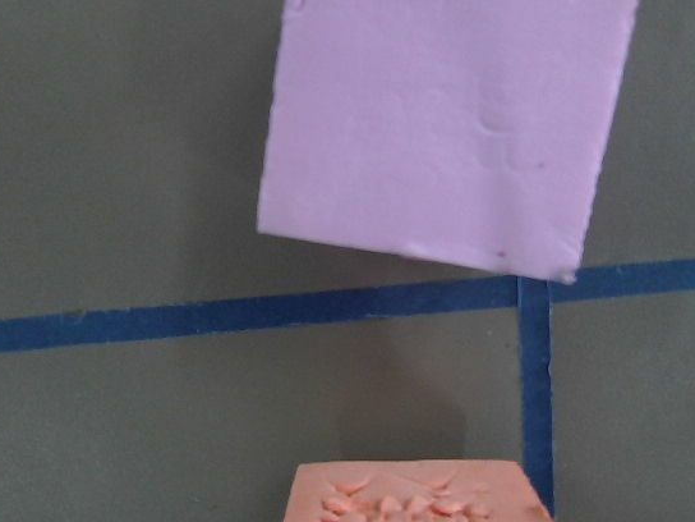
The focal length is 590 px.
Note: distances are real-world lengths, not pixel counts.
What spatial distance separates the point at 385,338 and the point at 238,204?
5.7 centimetres

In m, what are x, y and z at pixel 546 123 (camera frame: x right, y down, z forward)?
(0.036, -0.025, 0.106)

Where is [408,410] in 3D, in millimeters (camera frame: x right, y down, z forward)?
(18, 45, 178)

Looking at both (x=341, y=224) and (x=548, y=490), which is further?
(x=548, y=490)

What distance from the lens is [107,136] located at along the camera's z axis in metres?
0.163

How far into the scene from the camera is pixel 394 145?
0.349 ft

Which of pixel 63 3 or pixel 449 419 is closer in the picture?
pixel 63 3

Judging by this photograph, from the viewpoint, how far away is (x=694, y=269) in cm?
17.3

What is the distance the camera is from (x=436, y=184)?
0.108 m

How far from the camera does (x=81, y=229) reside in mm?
167

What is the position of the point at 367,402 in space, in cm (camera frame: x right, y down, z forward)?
(0.6, 4.2, 17.8)

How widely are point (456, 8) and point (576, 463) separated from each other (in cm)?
14.4

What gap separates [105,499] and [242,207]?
98mm

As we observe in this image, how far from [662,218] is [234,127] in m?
0.125

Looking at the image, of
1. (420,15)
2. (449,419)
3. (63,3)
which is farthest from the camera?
(449,419)

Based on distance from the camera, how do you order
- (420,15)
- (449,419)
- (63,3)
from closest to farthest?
(420,15) → (63,3) → (449,419)

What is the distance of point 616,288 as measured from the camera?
0.173 meters

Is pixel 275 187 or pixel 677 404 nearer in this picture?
pixel 275 187

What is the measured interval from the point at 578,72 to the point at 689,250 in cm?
9.5

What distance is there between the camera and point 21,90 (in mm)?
160

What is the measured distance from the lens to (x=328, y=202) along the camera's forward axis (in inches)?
4.25

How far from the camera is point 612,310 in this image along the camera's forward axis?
0.175 metres

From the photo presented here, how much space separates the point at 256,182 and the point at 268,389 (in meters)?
0.061
